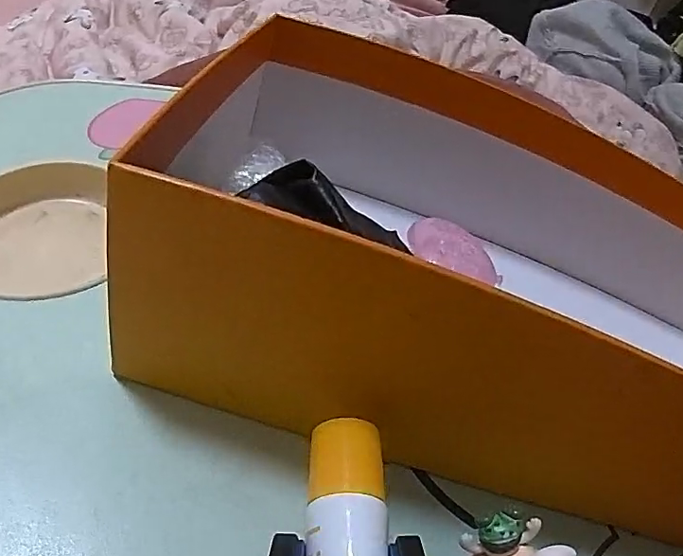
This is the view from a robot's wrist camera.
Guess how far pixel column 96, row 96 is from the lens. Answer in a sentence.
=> Pixel column 96, row 96 has a depth from the camera of 263 millimeters.
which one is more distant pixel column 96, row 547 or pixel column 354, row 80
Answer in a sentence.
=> Depth comparison of pixel column 96, row 547 and pixel column 354, row 80: the farther is pixel column 354, row 80.
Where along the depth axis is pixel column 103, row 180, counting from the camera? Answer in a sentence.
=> Looking through the camera, pixel column 103, row 180 is about 219 millimeters away.
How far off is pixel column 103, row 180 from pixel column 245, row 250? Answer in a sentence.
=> The vector from pixel column 245, row 250 to pixel column 103, row 180 has a length of 127 millimeters.
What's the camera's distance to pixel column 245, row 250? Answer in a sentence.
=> The distance between the lens and pixel column 245, row 250 is 121 millimeters.
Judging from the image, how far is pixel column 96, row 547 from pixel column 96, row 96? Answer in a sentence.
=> The direct distance between pixel column 96, row 547 and pixel column 96, row 96 works out to 223 millimeters.
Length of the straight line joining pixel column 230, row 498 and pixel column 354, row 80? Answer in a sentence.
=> The estimated distance from pixel column 354, row 80 to pixel column 230, row 498 is 162 millimeters.
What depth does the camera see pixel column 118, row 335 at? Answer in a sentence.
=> From the lens, pixel column 118, row 335 is about 142 millimeters away.
